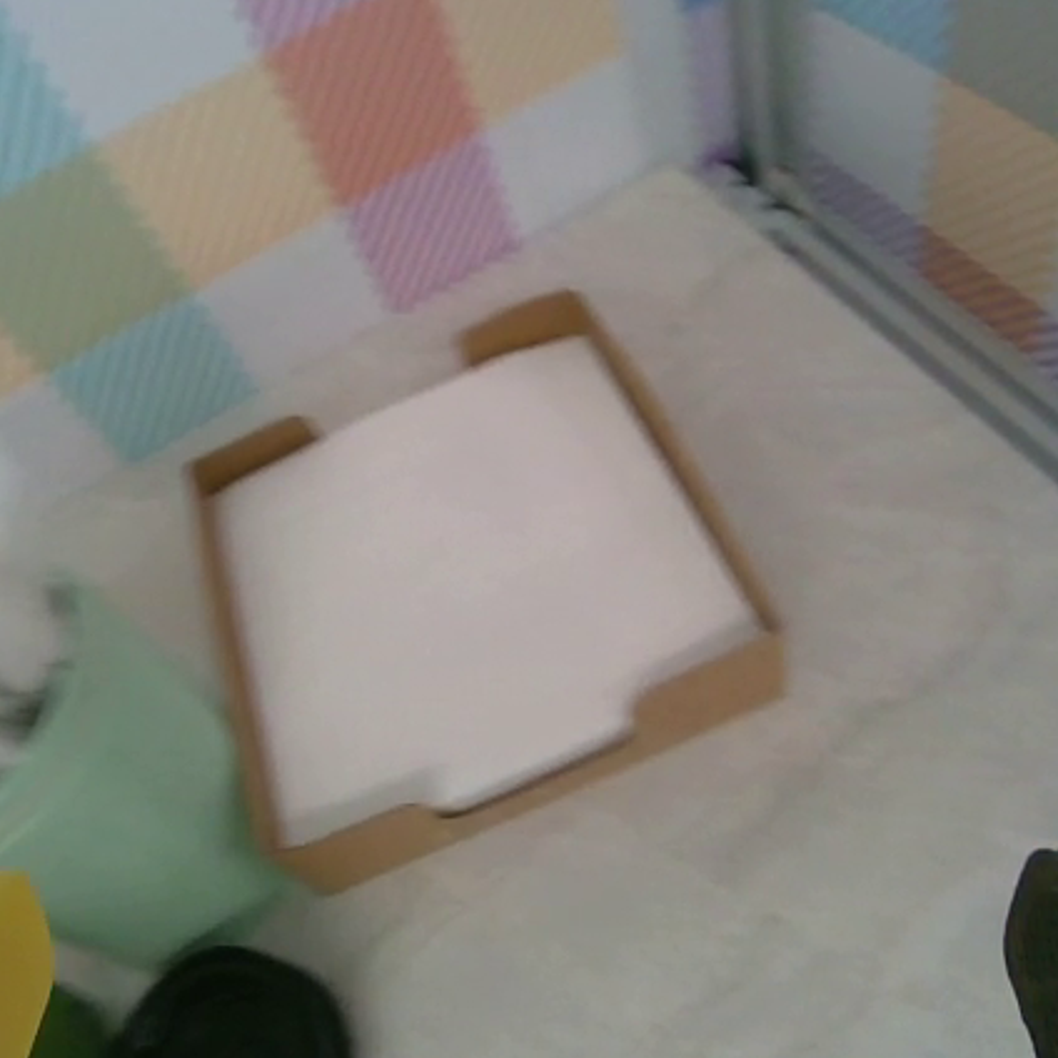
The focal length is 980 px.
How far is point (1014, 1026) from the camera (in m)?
0.31
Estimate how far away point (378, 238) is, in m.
0.54
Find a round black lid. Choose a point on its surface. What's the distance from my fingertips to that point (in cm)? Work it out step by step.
Where the fingertips would meet: at (533, 919), depth ≈ 9.3 cm
Round black lid: at (233, 1056), depth ≈ 34.8 cm
Ahead = object depth - fingertip depth = 34.8 - 9.3 = 25.5 cm
Right of the fingertips ≈ -10.3 cm
Down from the fingertips ≈ 14.6 cm
Distance = √(ahead² + right² + down²) = √(25.5² + (-10.3)² + 14.6²) = 31.1 cm
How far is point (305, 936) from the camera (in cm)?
38.9
